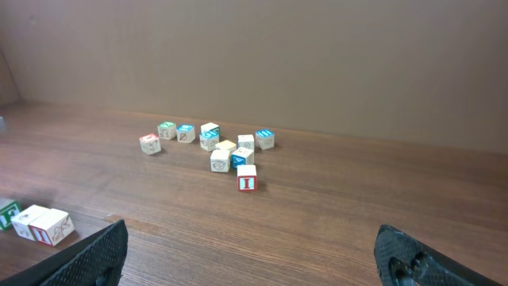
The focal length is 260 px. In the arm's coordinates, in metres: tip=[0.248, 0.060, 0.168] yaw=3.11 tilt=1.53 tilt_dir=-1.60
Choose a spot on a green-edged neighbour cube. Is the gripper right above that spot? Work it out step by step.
Green-edged neighbour cube: pixel (14, 209)
Where the gripper would land: below the image
Gap right in the image ≈ -0.320 m
Gap up in the image ≈ 0.196 m
Image right, in the arm's axes = (cos(yaw), sin(yaw)) = (cos(3.11), sin(3.11)) = (-1.000, 0.032)
Image up, in the arm's axes = (-sin(yaw), cos(yaw)) = (-0.032, -1.000)
Move = gap right × image right + gap up × image up = -0.320 × (-1.000, 0.032) + 0.196 × (-0.032, -1.000) = (0.314, -0.206) m
Target = tip + move = (0.248, 0.060) + (0.314, -0.206) = (0.562, -0.146) m
Length of the move = √(0.314² + (-0.206)²) = 0.376 m
Lined up (within 0.02 m)? 0.376 ≥ 0.02, so no
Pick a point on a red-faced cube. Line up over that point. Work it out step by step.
Red-faced cube: pixel (246, 175)
Where the gripper would land: below the image
Gap right in the image ≈ -0.009 m
Gap up in the image ≈ 0.267 m
Image right, in the arm's axes = (cos(yaw), sin(yaw)) = (cos(3.11), sin(3.11)) = (-1.000, 0.032)
Image up, in the arm's axes = (-sin(yaw), cos(yaw)) = (-0.032, -1.000)
Move = gap right × image right + gap up × image up = -0.009 × (-1.000, 0.032) + 0.267 × (-0.032, -1.000) = (0.000, -0.267) m
Target = tip + move = (0.248, 0.060) + (0.000, -0.267) = (0.248, -0.207) m
Length of the move = √(0.000² + (-0.267)²) = 0.267 m
Already lined up (within 0.02 m)? 0.267 ≥ 0.02, so no
